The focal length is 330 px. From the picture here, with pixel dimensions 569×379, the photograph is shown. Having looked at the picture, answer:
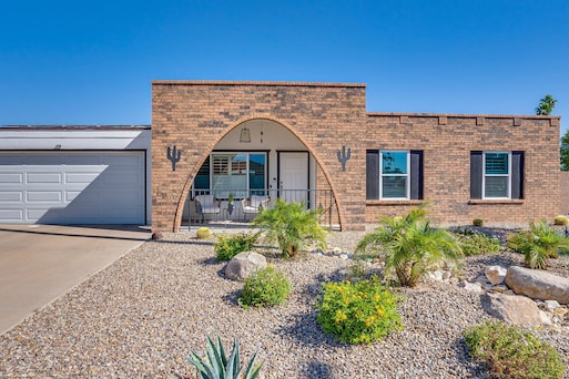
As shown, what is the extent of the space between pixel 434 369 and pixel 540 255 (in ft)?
12.4

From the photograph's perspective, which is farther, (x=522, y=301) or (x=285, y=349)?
(x=522, y=301)

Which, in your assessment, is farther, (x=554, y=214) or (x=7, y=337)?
(x=554, y=214)

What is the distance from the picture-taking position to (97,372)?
2.73 m

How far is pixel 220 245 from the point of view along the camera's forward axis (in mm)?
5945

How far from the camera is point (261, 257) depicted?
5256 mm

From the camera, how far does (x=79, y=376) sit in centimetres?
268

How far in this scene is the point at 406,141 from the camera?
1064 centimetres

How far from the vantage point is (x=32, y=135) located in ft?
33.8

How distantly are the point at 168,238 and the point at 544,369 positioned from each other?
723cm

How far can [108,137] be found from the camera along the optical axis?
34.3ft

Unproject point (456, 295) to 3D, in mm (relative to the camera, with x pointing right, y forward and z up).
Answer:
(2188, 4301, -1350)

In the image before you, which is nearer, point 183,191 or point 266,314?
point 266,314

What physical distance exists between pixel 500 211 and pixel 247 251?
9.51m

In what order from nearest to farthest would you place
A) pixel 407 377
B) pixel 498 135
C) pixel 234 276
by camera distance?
pixel 407 377 → pixel 234 276 → pixel 498 135

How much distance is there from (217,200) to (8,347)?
7657 millimetres

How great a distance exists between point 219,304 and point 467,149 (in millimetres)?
10030

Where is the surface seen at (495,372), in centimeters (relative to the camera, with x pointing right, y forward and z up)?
(176, 284, -153)

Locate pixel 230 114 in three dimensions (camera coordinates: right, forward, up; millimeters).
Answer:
(-1472, 8631, 2017)

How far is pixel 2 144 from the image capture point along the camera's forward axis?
33.6 feet

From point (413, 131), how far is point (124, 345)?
10.0 meters

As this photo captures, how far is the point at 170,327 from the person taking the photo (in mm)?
3528

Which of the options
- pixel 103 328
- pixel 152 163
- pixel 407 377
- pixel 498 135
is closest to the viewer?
pixel 407 377
